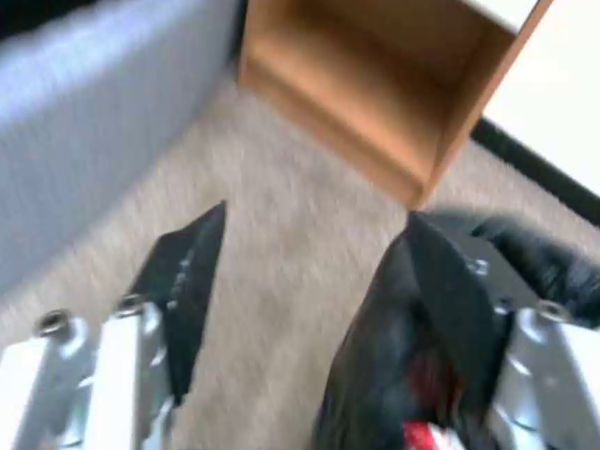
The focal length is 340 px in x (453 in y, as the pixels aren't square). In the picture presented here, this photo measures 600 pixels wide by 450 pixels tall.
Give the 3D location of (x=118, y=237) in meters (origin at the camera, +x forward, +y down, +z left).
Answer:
(0.451, 0.013, 0.245)

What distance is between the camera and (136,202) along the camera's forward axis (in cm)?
48.5

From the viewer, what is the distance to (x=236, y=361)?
42.0 cm

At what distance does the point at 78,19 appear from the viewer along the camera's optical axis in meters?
0.349

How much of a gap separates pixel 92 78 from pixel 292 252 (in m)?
0.311

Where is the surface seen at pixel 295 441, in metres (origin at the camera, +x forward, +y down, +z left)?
(0.396, 0.192, 0.005)

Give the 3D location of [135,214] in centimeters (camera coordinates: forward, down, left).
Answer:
(47.6, -1.1, 23.4)

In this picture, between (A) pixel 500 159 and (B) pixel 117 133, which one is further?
(A) pixel 500 159

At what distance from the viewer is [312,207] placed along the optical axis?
1.926 ft

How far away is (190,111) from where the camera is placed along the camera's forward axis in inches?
22.14

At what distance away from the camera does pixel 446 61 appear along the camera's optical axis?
773mm

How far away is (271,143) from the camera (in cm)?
63.4

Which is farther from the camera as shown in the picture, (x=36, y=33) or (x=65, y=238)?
(x=65, y=238)

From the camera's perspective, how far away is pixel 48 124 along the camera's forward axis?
0.313 metres

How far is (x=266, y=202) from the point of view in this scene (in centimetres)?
56.2

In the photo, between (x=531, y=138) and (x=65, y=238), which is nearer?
(x=65, y=238)

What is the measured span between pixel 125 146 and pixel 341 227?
342 mm

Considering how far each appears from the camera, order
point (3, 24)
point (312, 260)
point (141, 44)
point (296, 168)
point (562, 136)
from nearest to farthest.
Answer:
point (3, 24) < point (141, 44) < point (312, 260) < point (296, 168) < point (562, 136)

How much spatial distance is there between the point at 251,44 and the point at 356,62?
0.237 m

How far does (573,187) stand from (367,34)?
0.545 m

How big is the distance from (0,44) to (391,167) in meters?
0.544

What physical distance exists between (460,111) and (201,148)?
45.0cm

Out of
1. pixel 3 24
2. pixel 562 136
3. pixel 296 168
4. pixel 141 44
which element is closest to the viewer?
pixel 3 24
